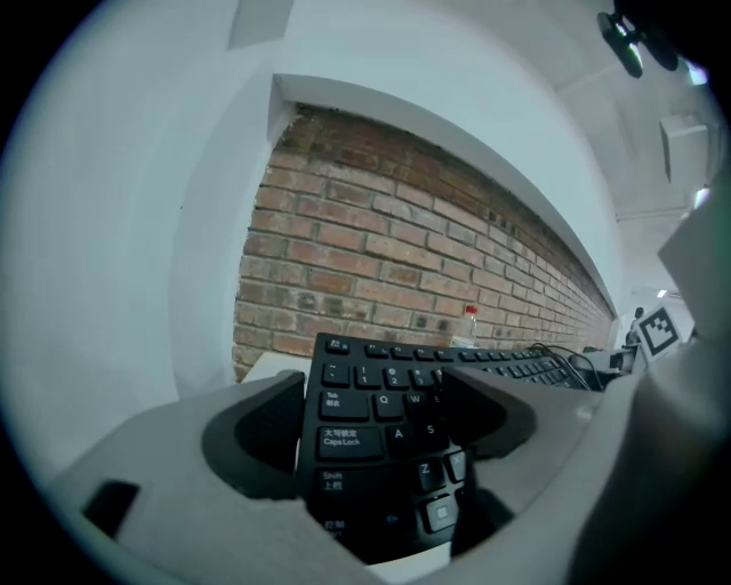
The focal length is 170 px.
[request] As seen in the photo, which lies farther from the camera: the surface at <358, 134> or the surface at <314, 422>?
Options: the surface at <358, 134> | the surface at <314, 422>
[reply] the surface at <358, 134>
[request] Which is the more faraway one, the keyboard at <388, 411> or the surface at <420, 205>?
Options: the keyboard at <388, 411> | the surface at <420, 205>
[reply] the surface at <420, 205>
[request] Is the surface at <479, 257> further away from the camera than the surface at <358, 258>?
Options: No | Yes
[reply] Yes
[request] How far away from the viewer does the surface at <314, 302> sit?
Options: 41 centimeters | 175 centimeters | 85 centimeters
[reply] 41 centimeters
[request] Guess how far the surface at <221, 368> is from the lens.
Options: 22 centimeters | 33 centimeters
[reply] 33 centimeters
